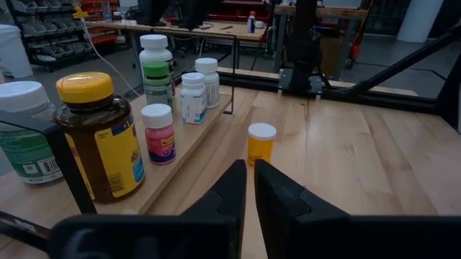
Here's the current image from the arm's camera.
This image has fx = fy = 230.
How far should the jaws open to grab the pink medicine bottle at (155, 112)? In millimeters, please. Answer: 35 mm
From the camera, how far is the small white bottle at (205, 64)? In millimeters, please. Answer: 439 mm
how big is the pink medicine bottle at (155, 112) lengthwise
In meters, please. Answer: 0.083 m
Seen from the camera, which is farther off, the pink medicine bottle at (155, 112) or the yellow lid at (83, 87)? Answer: the pink medicine bottle
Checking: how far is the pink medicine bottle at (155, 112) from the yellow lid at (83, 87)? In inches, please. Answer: 3.7 in
